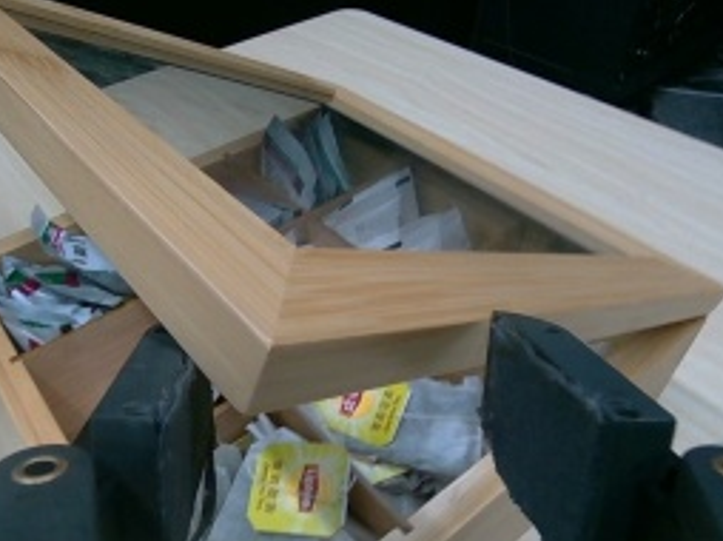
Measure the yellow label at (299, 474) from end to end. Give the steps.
True size ≈ 2.8 cm
Edge pixels: (295, 534), (302, 443)
Size in pixels = √((302 - 295)² + (534 - 443)²) = 91 px
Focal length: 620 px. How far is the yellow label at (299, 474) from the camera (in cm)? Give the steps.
Depth = focal length · true size / size in pixels = 620 · 2.8 / 91 = 19.1 cm
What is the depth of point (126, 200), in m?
0.094
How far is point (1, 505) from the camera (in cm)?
5.8
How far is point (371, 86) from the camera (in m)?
0.541
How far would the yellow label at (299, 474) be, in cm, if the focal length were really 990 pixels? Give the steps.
Depth = focal length · true size / size in pixels = 990 · 2.8 / 91 = 30.5 cm
